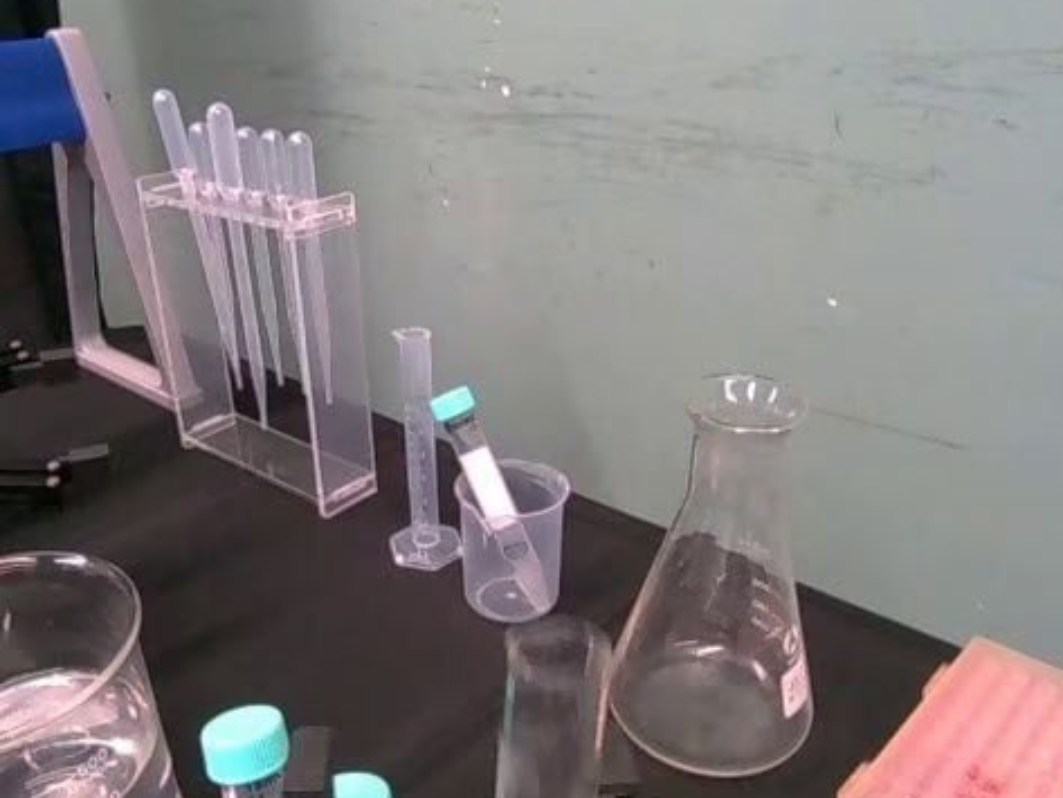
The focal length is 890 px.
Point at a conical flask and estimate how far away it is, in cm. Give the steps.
Position in the image: (706, 675)
Opposite edges: (711, 378), (711, 774)
Size in pixels = 774 - 378 = 396 px
True size: about 15.7 cm
Distance from the camera = focal length * true size / size in pixels = 890 * 15.7 / 396 = 35.3 cm
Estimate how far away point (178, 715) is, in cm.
40.3
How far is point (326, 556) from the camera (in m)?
0.505
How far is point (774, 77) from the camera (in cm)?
61.7
